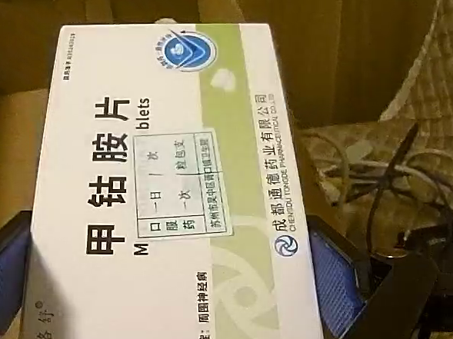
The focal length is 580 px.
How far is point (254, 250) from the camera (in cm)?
12.4
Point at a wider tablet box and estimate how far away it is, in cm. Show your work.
Location: (164, 202)
Endpoints: (34, 205), (302, 203)
Size in pixels = √((302 − 34)² + (205 − 203)²) = 268 px
True size ≈ 6.3 cm
Distance = focal length × true size / size in pixels = 580 × 6.3 / 268 = 13.6 cm
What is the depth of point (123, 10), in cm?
43.4
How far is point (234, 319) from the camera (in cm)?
11.3
